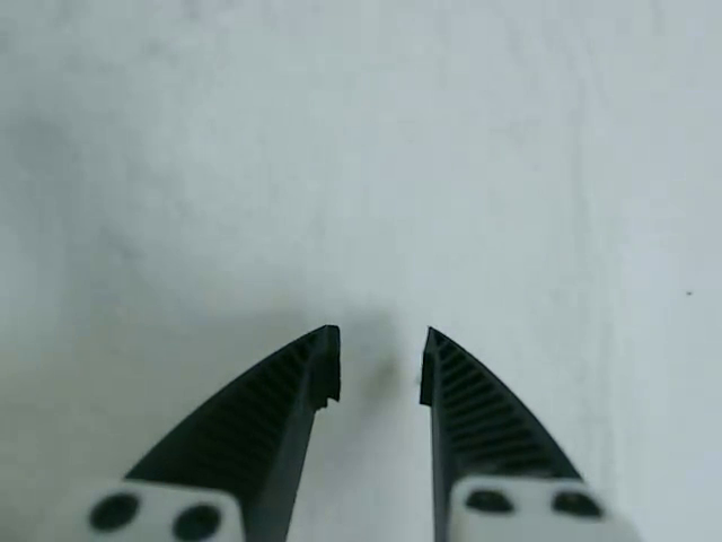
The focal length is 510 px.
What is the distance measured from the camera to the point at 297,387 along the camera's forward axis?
4.26 inches

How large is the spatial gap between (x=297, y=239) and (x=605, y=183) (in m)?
0.089

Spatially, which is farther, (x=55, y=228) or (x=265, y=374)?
(x=55, y=228)

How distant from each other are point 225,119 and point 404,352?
83 millimetres

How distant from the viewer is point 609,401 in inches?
5.53

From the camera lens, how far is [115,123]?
143 mm

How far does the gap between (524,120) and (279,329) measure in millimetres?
92

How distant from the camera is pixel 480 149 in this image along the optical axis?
146mm

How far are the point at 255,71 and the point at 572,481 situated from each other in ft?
0.424

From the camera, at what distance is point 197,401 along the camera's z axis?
138 millimetres

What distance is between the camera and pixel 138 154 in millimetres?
142

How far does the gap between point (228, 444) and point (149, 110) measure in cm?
10.0

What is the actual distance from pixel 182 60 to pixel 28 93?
0.044m

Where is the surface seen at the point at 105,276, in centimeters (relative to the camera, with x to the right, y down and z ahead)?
(-7.2, 0.1, 13.9)

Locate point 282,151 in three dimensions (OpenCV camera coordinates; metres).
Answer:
(-0.026, -0.034, 0.146)

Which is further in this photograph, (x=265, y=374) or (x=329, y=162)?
(x=329, y=162)

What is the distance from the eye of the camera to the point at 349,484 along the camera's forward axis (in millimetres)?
137

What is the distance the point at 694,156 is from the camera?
0.483ft

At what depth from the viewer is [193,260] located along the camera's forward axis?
142mm

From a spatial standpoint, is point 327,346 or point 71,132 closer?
point 327,346

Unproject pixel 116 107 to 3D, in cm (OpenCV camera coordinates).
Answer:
(-7.2, -4.6, 14.3)
